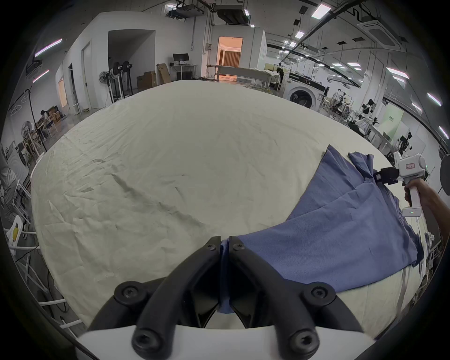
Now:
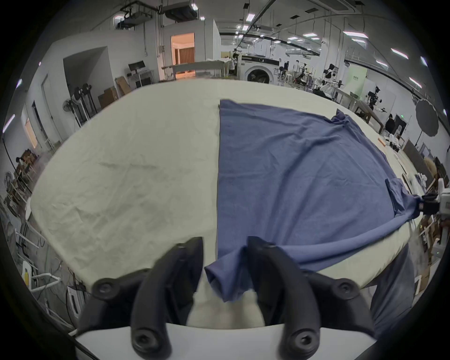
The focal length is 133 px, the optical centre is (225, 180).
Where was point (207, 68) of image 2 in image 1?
[250, 76]
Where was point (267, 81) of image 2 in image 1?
[309, 105]
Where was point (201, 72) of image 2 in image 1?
[242, 78]
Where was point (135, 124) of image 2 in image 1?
[171, 127]
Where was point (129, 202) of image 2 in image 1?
[155, 272]
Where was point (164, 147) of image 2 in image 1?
[212, 186]
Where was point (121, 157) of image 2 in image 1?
[145, 180]
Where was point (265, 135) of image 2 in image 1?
[331, 197]
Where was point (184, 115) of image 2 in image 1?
[237, 135]
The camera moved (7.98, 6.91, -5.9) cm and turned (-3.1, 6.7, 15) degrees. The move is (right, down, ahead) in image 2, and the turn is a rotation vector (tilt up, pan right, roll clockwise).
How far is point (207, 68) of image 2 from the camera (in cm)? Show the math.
In image 1: (250, 76)
Lens distortion: too large to triangulate
Estimated depth ≈ 143.9 cm
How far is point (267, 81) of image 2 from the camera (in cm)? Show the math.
In image 1: (309, 105)
Lens distortion: too large to triangulate
Estimated depth ≈ 167.2 cm
